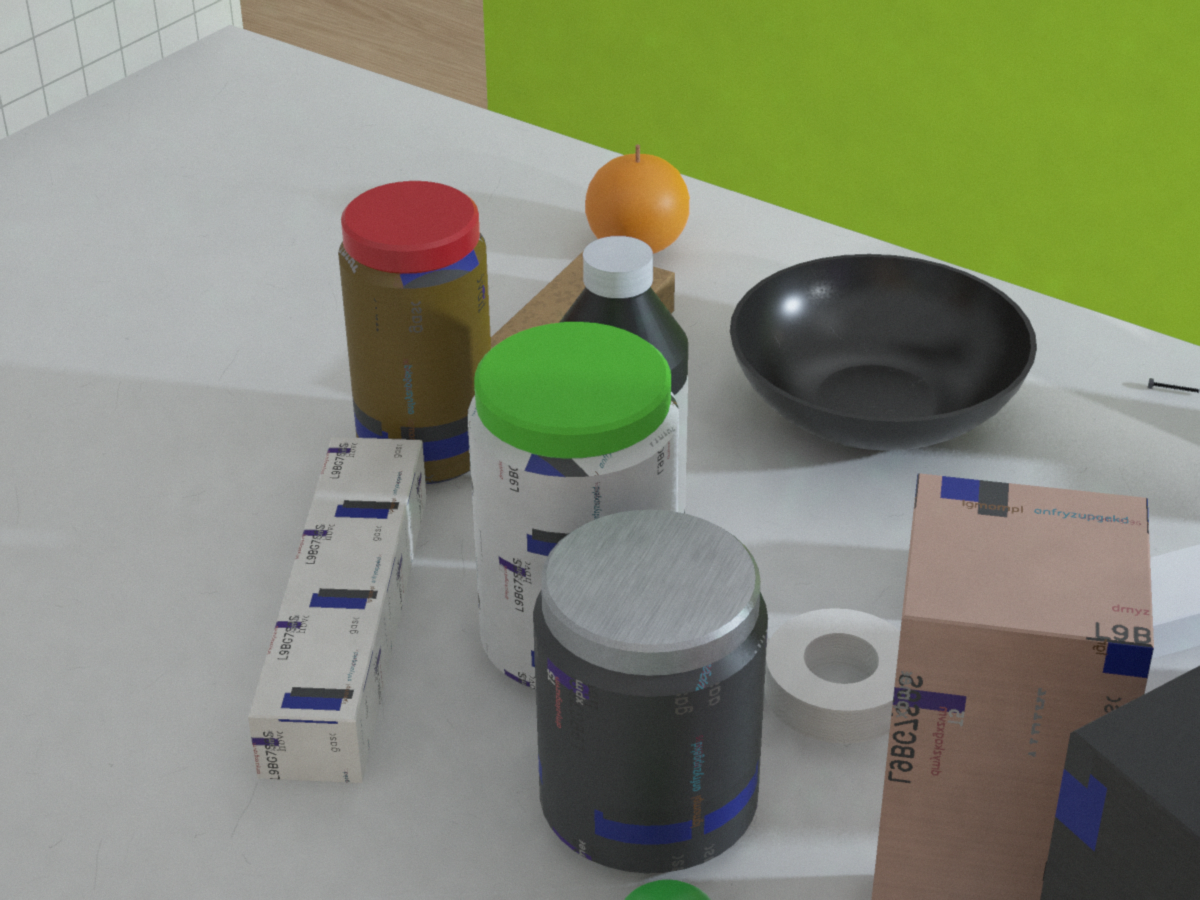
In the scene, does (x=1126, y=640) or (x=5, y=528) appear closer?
(x=1126, y=640)

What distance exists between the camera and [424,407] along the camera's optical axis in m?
0.955

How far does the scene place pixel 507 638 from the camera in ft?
2.810

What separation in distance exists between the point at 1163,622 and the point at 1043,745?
10.35 inches

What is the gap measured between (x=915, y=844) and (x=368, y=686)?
262 mm

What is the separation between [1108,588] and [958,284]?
0.460 metres

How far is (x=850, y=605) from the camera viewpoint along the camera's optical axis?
915 millimetres

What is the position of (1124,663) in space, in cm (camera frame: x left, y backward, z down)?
(-15.7, -60.6, 6.4)

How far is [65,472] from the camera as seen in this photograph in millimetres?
1000

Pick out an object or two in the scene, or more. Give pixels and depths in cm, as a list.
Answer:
- bolt (1170, 386): 104.6 cm
- jar (415, 317): 92.5 cm

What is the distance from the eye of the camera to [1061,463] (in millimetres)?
999

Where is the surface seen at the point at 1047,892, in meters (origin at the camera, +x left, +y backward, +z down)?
(-0.135, -0.607, 0.133)

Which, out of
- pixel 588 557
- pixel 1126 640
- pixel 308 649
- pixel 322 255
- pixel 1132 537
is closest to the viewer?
pixel 1126 640

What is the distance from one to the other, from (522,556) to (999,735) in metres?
0.250

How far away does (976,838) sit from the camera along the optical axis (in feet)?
2.169

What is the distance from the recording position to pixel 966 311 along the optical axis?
1.059m

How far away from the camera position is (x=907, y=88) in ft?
4.856
